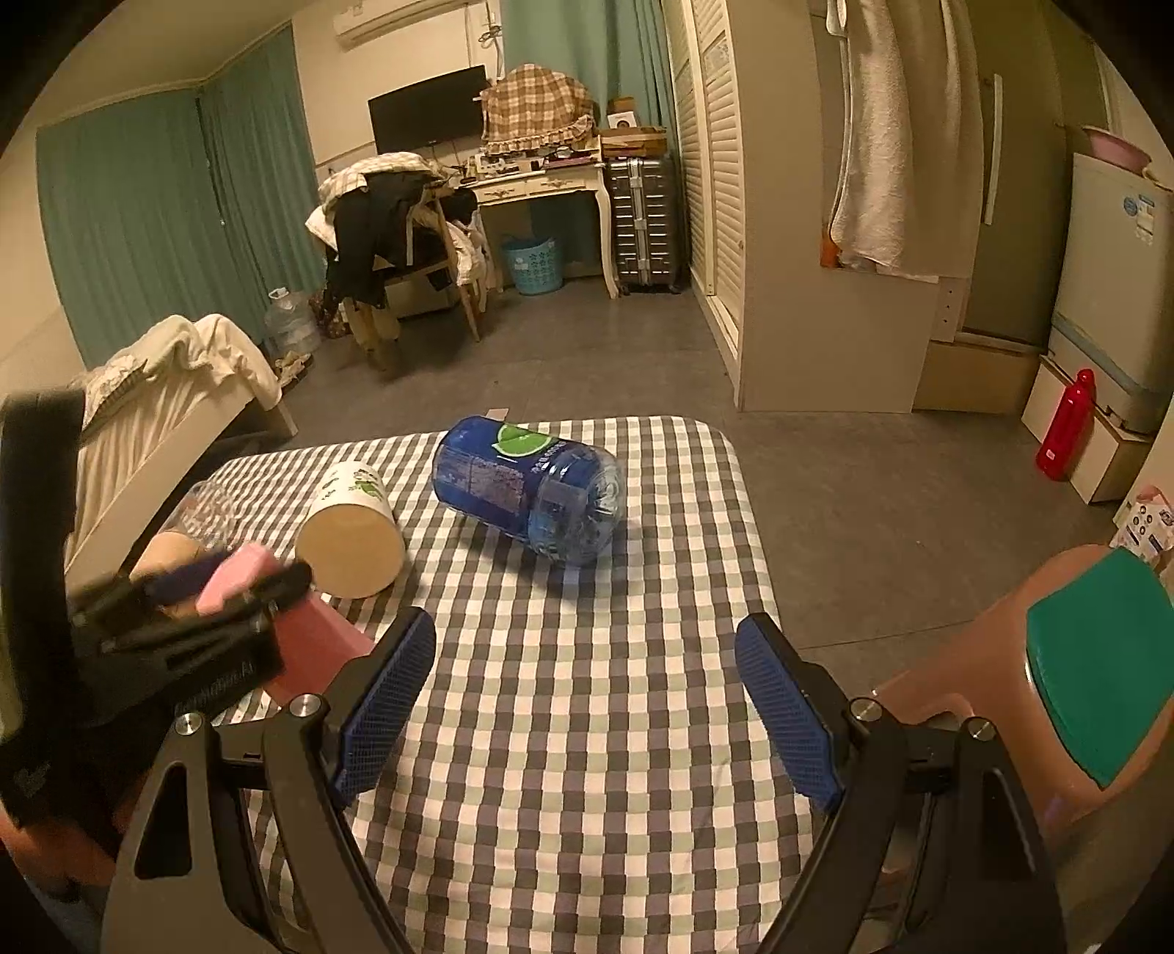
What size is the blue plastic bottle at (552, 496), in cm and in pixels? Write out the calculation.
Real span ~ 12.1 cm
Edge pixels: (433, 462), (621, 516)
Span in pixels = sqrt((621 - 433)**2 + (516 - 462)**2) = 196 px
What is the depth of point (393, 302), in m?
2.148
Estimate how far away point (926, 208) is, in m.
0.719
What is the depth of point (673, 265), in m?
2.009
